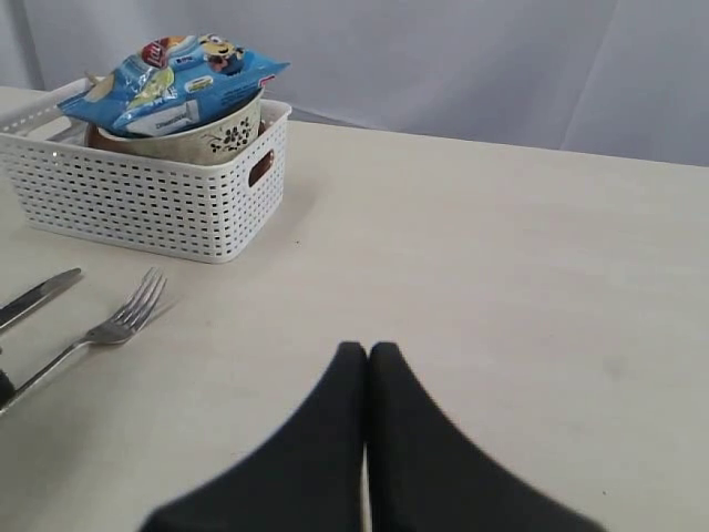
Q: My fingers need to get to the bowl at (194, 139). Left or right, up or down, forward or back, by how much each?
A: That's 11.0 cm left, 0.7 cm up and 28.9 cm forward.
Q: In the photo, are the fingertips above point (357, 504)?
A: Yes.
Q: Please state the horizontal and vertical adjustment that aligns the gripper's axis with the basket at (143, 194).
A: To line the gripper up with the basket at (143, 194) in its own frame, it should move 15.6 cm left and 3.7 cm down.
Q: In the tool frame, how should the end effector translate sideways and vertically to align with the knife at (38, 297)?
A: The in-plane displacement from the gripper axis to the knife at (38, 297) amounts to 22.9 cm left and 10.5 cm down.
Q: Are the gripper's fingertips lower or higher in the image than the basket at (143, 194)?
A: In the image, the gripper's fingertips appear lower than the basket at (143, 194).
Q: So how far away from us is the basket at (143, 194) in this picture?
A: I'd estimate 41.4 cm.
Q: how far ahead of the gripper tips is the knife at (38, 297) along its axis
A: Around 26.6 cm forward.
